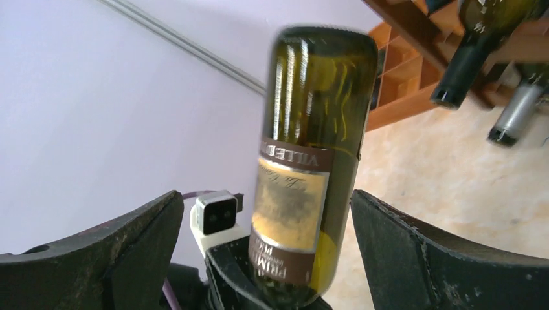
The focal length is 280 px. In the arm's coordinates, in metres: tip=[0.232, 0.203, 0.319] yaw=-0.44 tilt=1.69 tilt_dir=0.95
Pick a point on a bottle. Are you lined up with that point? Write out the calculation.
Bottle: at (519, 111)
Where the gripper would land if lowered vertically: below the picture
Gap right in the picture ≈ 0.128 m
Gap up in the picture ≈ 0.174 m
Picture right, in the arm's axes = (cos(yaw), sin(yaw)) = (cos(-0.44), sin(-0.44)) = (0.905, -0.426)
Picture up, in the arm's axes = (-sin(yaw), cos(yaw)) = (0.426, 0.905)
Move = gap right × picture right + gap up × picture up = 0.128 × (0.905, -0.426) + 0.174 × (0.426, 0.905) = (0.190, 0.103) m
Goal = tip + move = (0.232, 0.203) + (0.190, 0.103) = (0.422, 0.306) m
Distance to move = √(0.190² + 0.103²) = 0.216 m
Lined up (within 0.02 m)? 0.216 ≥ 0.02, so no
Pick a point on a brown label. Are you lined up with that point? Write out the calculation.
Brown label: at (294, 166)
Where the gripper would land if lowered vertically: below the picture
Gap right in the picture ≈ 0.004 m
Gap up in the picture ≈ 0.034 m
Picture right, in the arm's axes = (cos(yaw), sin(yaw)) = (cos(-0.44), sin(-0.44)) = (0.905, -0.426)
Picture up, in the arm's axes = (-sin(yaw), cos(yaw)) = (0.426, 0.905)
Move = gap right × picture right + gap up × picture up = 0.004 × (0.905, -0.426) + 0.034 × (0.426, 0.905) = (0.018, 0.029) m
Goal = tip + move = (0.232, 0.203) + (0.018, 0.029) = (0.250, 0.232) m
Distance to move = √(0.018² + 0.029²) = 0.034 m
Lined up (within 0.02 m)? 0.034 ≥ 0.02, so no
